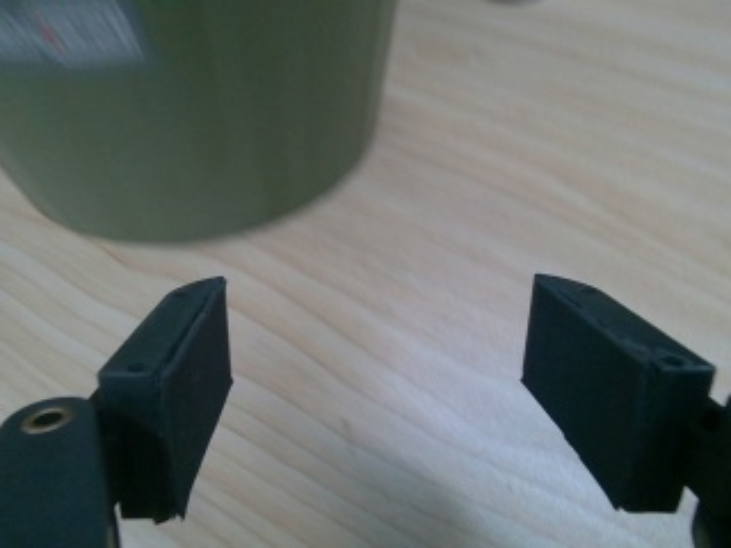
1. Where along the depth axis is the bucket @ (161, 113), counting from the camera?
Roughly 13.1 centimetres from the viewpoint.
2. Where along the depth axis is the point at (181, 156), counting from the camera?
Roughly 14.5 centimetres from the viewpoint.
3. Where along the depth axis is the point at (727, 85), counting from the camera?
Roughly 25.1 centimetres from the viewpoint.
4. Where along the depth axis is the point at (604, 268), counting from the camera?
Roughly 17.9 centimetres from the viewpoint.
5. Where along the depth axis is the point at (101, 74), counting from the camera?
Roughly 11.8 centimetres from the viewpoint.
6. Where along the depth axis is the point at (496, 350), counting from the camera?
Roughly 15.7 centimetres from the viewpoint.
